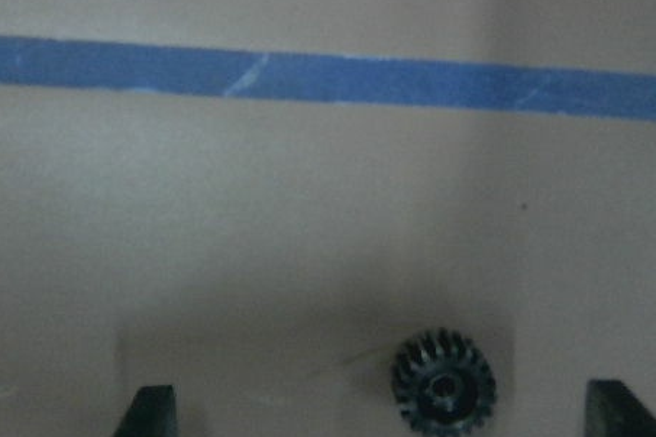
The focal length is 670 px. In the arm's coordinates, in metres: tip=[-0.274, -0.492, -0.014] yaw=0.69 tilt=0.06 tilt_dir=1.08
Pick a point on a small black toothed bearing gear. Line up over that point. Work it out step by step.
Small black toothed bearing gear: at (443, 387)
Where the gripper would land: (376, 396)
Offset right in the picture ~ 0.014 m
Offset up in the picture ~ 0.007 m
Picture right, in the arm's axes = (cos(yaw), sin(yaw)) = (cos(0.69), sin(0.69)) = (0.771, 0.637)
Picture up, in the arm's axes = (-sin(yaw), cos(yaw)) = (-0.637, 0.771)
Move = offset right * picture right + offset up * picture up = 0.014 * (0.771, 0.637) + 0.007 * (-0.637, 0.771) = (0.006, 0.014) m
Target = tip + move = (-0.274, -0.492) + (0.006, 0.014) = (-0.268, -0.478) m
Distance to move = sqrt(0.006**2 + 0.014**2) = 0.015 m
Already lined up (within 0.02 m)? 0.015 < 0.02, so yes
